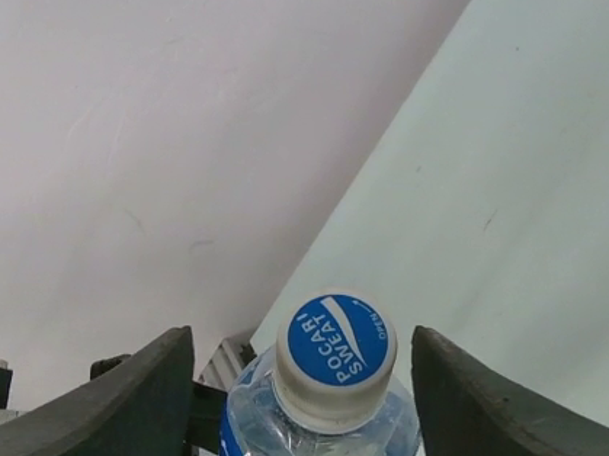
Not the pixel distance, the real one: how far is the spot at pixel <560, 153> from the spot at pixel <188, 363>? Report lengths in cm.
About 50 cm, straight-line.
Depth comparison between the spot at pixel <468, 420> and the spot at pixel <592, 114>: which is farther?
Farther: the spot at pixel <592, 114>
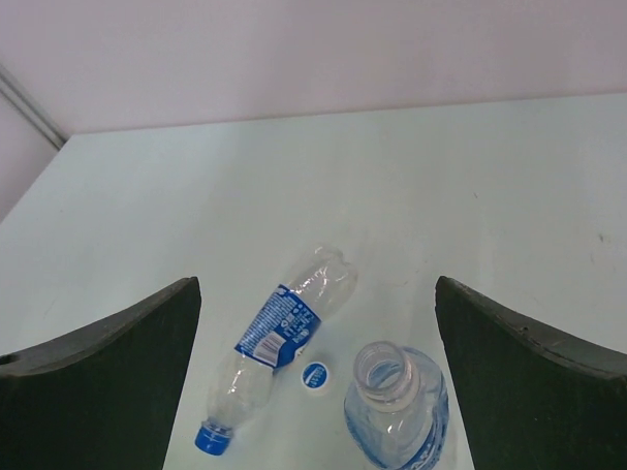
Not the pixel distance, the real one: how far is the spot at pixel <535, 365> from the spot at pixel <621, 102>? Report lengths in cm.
About 59 cm, straight-line.
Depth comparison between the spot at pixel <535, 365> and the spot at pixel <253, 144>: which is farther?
Farther: the spot at pixel <253, 144>
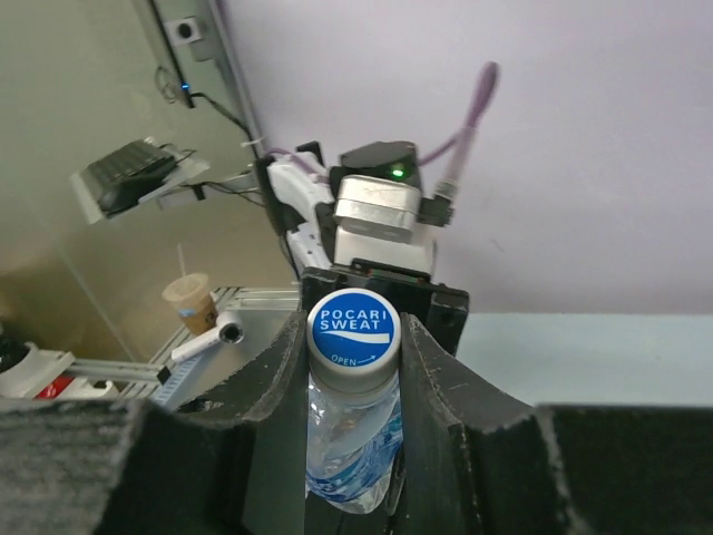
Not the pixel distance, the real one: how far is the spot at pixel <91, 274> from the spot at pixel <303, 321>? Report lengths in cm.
About 168 cm, straight-line.
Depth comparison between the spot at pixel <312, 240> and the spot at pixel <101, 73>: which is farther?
Farther: the spot at pixel <101, 73>
